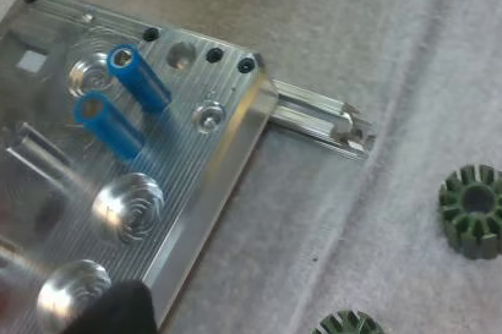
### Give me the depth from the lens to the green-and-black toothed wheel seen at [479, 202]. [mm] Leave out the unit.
387

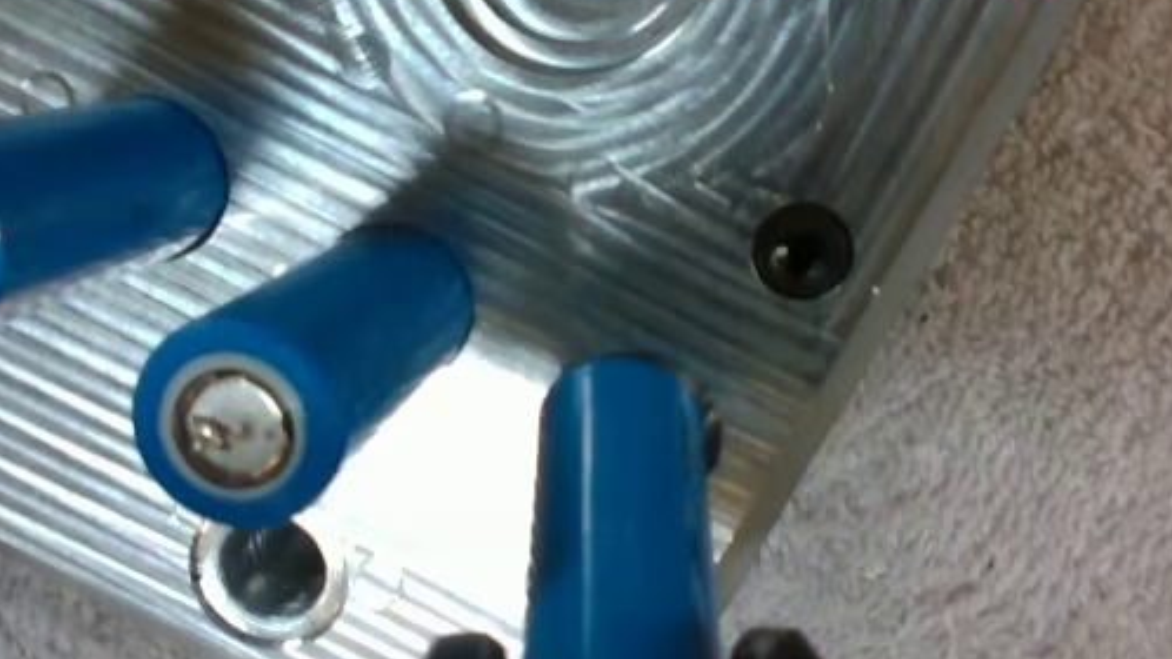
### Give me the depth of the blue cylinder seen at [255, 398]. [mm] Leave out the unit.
116

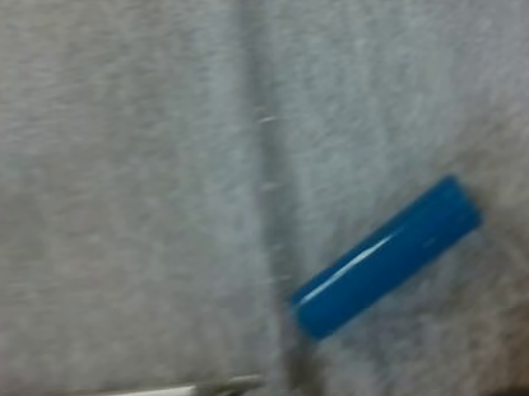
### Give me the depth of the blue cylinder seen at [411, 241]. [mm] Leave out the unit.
235

